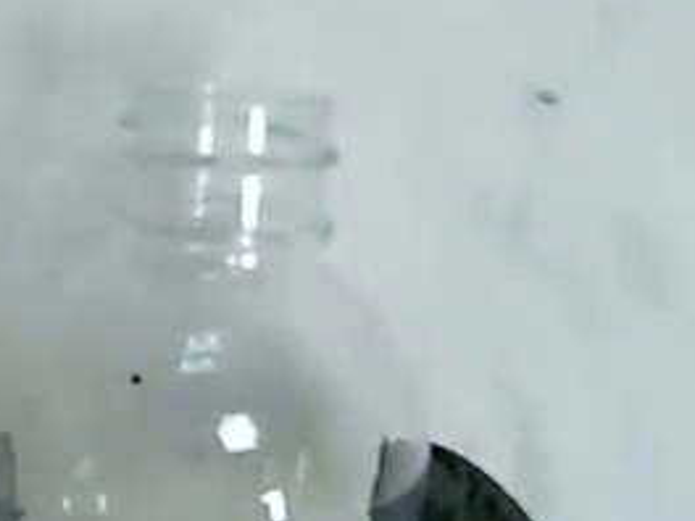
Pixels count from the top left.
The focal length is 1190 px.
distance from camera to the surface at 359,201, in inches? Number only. 5.1
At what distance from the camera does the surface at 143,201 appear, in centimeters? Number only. 12.5
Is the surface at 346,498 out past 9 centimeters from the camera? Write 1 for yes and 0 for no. 1
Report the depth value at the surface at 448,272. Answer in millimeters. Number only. 134
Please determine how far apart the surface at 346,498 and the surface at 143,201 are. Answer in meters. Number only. 0.039
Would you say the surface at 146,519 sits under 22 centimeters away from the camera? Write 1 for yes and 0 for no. 1
